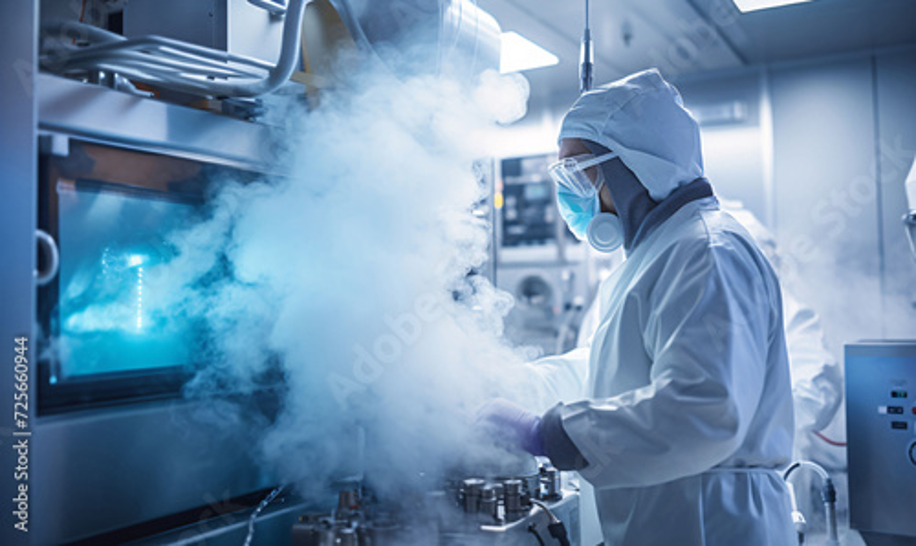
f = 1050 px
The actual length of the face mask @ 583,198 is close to 0.21 m.
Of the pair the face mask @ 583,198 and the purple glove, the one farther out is the face mask.
